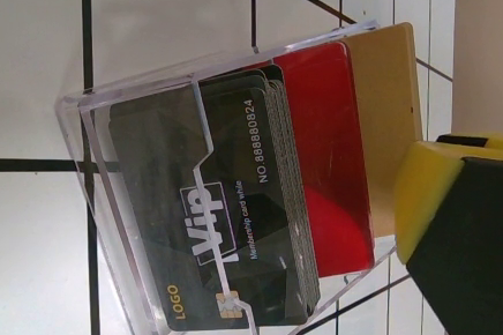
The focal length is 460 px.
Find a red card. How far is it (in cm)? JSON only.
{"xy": [317, 73], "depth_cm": 15.5}
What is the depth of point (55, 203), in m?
0.151
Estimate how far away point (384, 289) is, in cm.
38.1
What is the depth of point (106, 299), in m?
0.169
